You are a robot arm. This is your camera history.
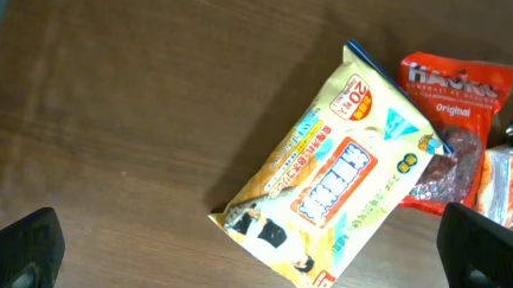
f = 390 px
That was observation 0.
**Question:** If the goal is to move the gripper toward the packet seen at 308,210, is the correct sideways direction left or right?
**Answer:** right

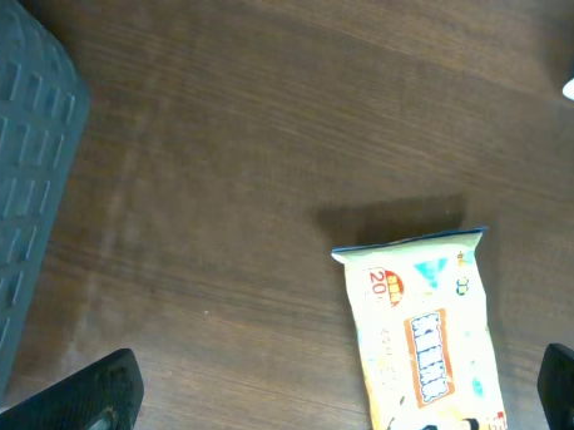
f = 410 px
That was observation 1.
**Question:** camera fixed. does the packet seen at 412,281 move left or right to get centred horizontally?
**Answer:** left

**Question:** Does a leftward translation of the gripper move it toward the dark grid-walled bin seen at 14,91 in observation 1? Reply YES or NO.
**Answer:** YES

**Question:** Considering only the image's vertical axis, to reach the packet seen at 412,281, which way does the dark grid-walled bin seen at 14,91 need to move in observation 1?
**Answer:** down

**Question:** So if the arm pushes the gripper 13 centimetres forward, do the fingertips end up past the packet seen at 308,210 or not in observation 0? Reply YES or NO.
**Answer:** NO

